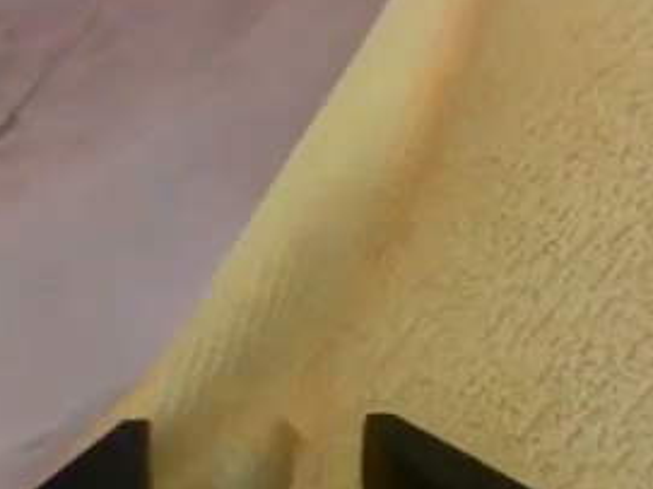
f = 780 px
The camera depth at point x=116, y=61 is 6.1 inches.
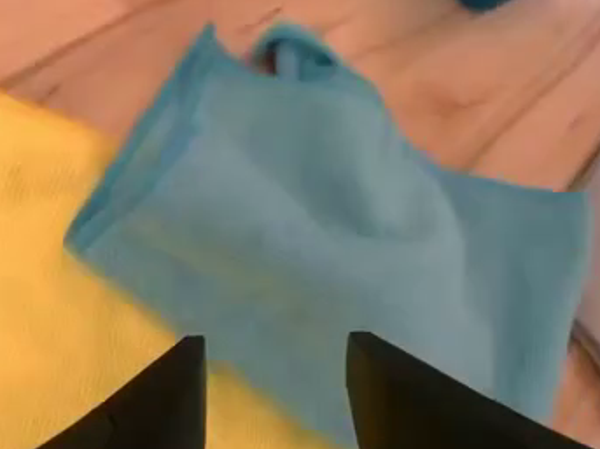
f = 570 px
The camera depth at point x=326, y=119 is 9.1 inches.
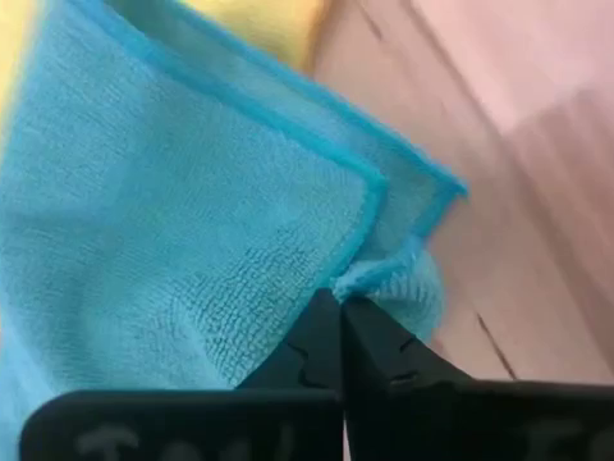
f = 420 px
The camera depth at point x=13, y=131 is 5.1 inches.
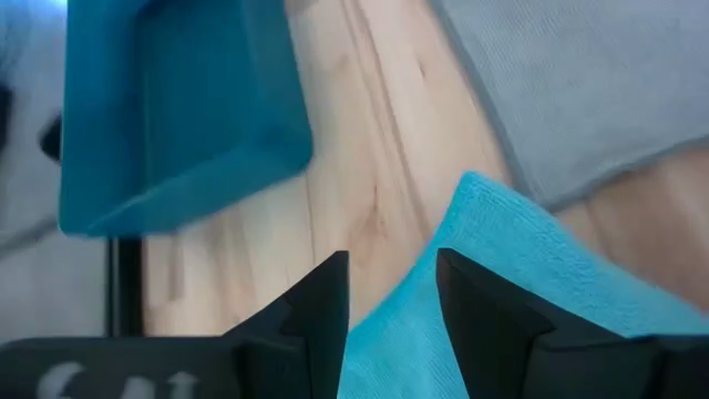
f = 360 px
The camera depth at point x=359, y=355 is 7.5 inches.
